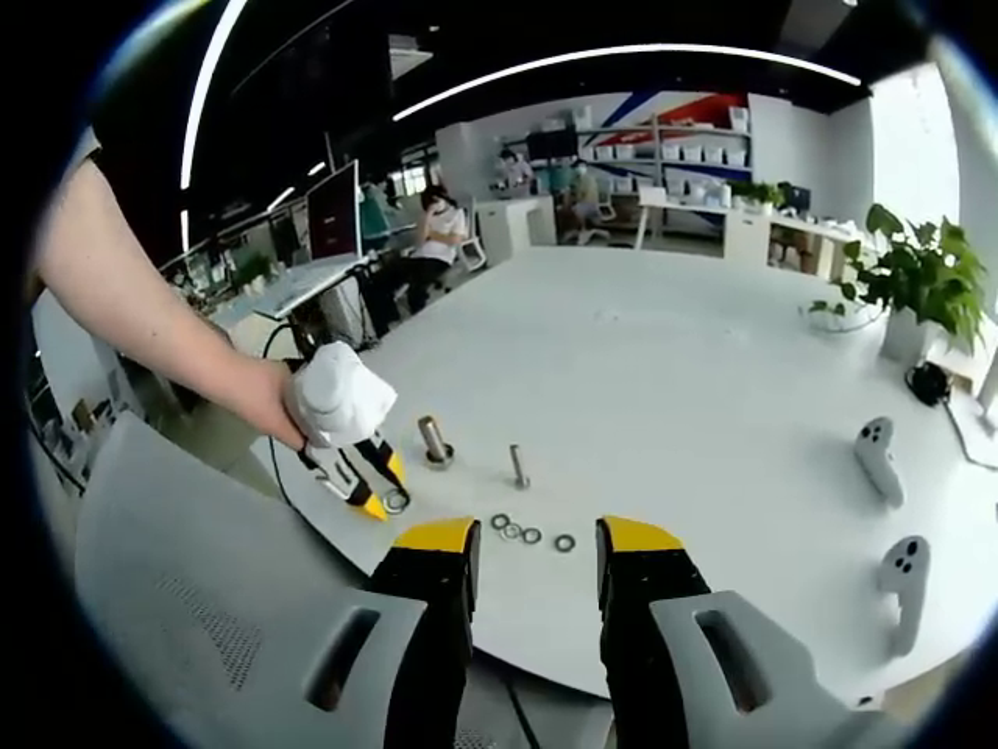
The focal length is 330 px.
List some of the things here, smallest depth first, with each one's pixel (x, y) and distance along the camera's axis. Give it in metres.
small metal ring: [395, 501]; 0.335 m
black computer monitor: [332, 205]; 0.679 m
gray office chair: [471, 255]; 2.741 m
black computer monitor: [541, 145]; 3.621 m

